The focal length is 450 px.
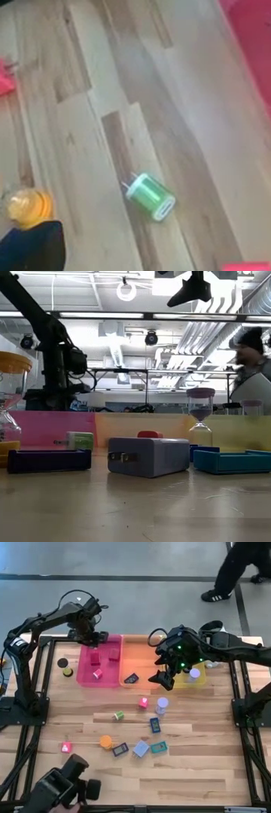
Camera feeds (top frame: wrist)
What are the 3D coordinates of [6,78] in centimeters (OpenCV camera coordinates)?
(-14.5, -6.4, 53.4)

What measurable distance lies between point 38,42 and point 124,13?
11.2 centimetres

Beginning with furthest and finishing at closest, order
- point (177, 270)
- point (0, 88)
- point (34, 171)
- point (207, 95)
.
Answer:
point (0, 88) > point (34, 171) > point (207, 95) > point (177, 270)

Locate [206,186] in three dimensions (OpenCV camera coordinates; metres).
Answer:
(0.067, 0.048, 0.416)

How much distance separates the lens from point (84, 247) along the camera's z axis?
1.424 feet

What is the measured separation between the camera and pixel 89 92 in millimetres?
508

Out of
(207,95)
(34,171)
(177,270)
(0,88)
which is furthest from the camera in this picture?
(0,88)

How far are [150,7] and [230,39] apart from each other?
0.11 meters

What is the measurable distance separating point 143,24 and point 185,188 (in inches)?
8.05

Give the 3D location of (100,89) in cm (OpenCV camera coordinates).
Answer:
(-3.6, -5.0, 50.4)

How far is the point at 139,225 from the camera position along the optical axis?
1.389ft

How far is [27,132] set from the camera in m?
0.52

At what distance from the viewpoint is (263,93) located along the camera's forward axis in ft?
1.42

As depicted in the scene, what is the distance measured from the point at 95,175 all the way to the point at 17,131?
11.7cm

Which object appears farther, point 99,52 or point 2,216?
point 99,52

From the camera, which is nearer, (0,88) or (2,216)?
(2,216)

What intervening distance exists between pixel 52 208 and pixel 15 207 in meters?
0.04

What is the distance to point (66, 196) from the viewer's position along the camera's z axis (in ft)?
1.52

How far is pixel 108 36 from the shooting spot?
531 mm

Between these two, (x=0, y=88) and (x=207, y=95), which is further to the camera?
(x=0, y=88)

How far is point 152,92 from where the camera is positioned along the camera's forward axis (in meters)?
0.48

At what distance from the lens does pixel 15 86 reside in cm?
54.8

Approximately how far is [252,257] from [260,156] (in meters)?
0.09
